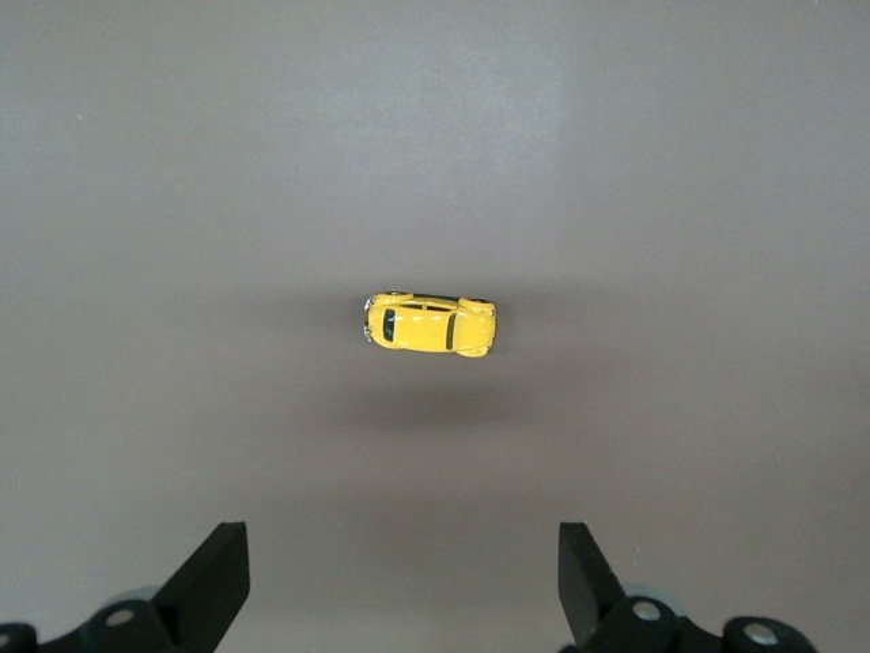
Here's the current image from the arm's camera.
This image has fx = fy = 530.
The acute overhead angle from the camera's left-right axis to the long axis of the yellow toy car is 6 deg.
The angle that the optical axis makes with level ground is 77 deg.
